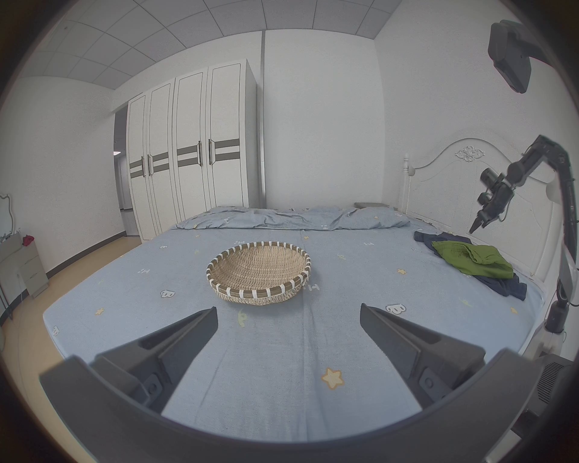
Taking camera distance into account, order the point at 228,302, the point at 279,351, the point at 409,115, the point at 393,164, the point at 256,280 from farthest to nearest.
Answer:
the point at 393,164, the point at 409,115, the point at 256,280, the point at 228,302, the point at 279,351

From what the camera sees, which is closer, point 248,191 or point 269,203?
point 248,191

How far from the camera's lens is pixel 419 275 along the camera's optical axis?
0.429 m

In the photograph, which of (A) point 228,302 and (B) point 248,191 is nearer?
(A) point 228,302

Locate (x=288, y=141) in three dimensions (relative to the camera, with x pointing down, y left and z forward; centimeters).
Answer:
(-107.7, 1.4, 170.2)

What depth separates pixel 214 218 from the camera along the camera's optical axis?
0.992m

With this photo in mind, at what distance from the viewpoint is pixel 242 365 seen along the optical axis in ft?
0.683

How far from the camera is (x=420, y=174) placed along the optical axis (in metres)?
1.057

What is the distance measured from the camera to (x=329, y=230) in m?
0.873

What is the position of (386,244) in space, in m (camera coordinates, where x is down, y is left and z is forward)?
(0.058, -0.470, 0.686)

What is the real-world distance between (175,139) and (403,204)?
7.771 ft

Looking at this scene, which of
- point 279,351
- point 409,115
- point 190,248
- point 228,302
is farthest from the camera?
point 409,115

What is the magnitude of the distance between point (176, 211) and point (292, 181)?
1.371m

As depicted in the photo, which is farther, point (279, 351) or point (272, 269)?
point (272, 269)

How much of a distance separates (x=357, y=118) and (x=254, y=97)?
1.253 metres

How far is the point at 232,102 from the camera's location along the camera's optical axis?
111.8 centimetres

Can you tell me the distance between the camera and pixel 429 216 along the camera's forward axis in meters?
1.012

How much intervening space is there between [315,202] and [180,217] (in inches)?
62.08

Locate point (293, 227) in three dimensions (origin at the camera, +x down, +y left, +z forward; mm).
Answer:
(-25, -25, 910)

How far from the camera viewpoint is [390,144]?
1527 millimetres

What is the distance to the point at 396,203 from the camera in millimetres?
1564

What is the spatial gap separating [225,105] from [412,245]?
1.773 metres

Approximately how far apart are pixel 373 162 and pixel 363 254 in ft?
5.574
